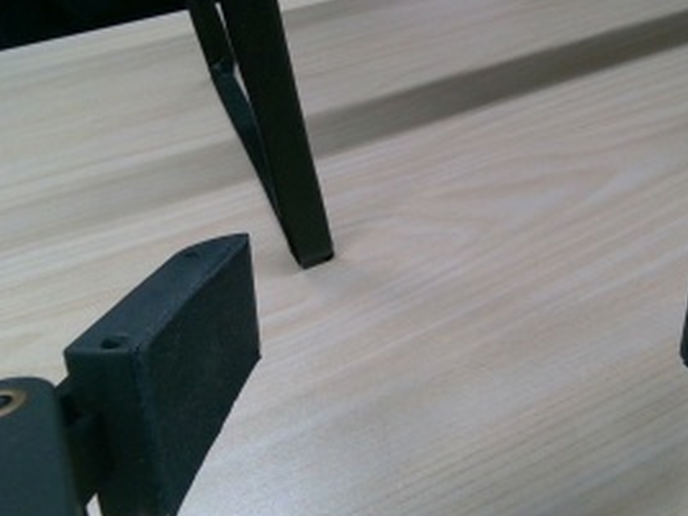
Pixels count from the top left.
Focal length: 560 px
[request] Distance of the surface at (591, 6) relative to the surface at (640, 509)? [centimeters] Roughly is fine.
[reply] Approximately 41 cm.
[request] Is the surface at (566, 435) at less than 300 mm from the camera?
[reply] Yes
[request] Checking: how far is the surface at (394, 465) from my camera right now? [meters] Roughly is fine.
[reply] Maybe 0.17 m.
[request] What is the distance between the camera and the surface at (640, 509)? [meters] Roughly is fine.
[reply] Around 0.14 m.
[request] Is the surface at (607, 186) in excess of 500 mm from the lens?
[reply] No
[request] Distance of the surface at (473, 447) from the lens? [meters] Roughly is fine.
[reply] 0.17 m.
